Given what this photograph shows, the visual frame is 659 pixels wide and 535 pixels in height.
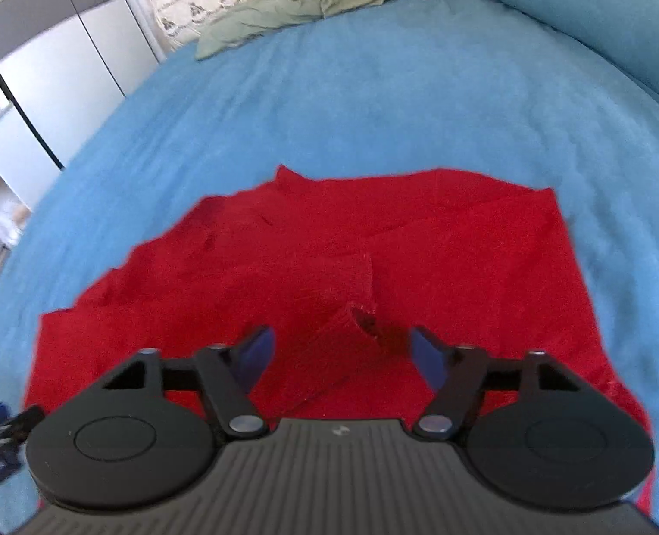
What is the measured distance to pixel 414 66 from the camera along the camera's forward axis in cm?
33.4

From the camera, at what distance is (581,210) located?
0.513 feet

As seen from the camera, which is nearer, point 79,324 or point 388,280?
point 388,280

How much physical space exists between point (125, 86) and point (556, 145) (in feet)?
4.61

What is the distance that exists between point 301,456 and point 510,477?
3.7 centimetres

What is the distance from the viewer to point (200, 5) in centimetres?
84.8

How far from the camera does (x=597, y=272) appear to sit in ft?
0.43

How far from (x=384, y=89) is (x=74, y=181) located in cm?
60.5

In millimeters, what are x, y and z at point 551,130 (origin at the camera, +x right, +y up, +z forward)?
(186, 116, 204)

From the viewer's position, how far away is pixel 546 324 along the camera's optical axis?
0.13 meters

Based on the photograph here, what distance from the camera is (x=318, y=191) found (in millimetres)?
229

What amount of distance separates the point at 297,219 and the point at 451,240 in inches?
4.10

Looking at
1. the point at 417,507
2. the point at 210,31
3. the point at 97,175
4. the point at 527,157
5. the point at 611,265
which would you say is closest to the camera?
the point at 417,507

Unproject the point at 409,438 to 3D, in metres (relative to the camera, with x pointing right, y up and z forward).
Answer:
(0.015, -0.033, 0.054)

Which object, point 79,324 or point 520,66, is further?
point 520,66

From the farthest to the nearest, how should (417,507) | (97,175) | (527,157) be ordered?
(97,175), (527,157), (417,507)

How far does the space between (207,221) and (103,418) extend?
0.713 ft

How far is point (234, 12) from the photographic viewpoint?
69.3 cm

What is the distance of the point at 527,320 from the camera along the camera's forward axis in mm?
136

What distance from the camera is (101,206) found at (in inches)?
14.25

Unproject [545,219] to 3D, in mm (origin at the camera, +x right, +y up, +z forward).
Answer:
(130, 28, 159)

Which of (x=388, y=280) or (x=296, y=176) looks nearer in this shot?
(x=388, y=280)

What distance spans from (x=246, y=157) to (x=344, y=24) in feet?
1.74
